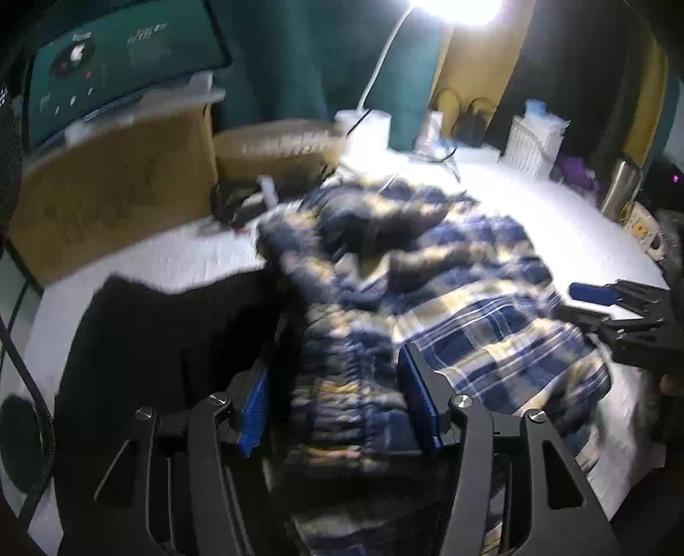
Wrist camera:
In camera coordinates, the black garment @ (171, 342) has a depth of 143 millimeters.
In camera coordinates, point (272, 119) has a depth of 326 millimeters.
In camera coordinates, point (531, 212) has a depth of 321 millimeters.
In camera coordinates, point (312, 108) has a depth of 325 millimeters.
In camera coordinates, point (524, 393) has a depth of 98 millimeters.
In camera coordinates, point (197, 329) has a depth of 152 millimeters.
